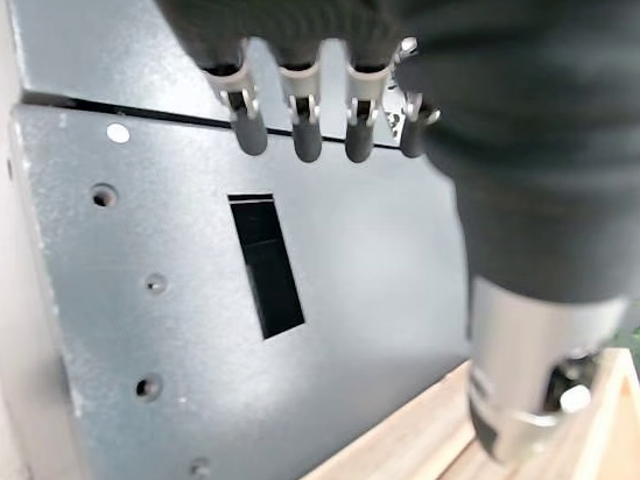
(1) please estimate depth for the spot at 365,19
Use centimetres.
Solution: 7.2 cm
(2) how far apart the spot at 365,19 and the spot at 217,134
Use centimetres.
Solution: 20.1 cm
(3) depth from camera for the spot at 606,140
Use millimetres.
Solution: 47 mm
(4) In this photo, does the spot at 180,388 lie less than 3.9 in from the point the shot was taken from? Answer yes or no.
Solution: no
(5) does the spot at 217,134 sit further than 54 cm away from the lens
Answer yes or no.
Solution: no
